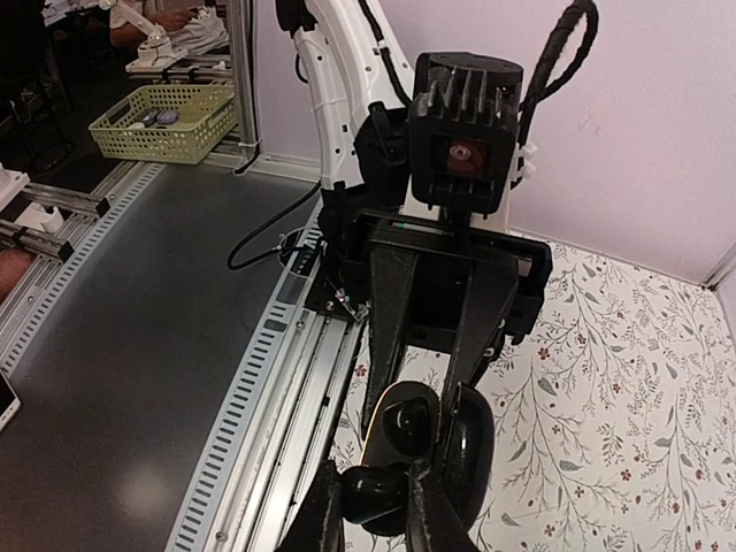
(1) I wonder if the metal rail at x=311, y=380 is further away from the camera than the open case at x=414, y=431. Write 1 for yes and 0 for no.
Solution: 1
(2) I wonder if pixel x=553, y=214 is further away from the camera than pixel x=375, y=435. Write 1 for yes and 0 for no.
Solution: 1
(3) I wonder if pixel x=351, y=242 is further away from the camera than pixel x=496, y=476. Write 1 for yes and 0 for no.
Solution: 0
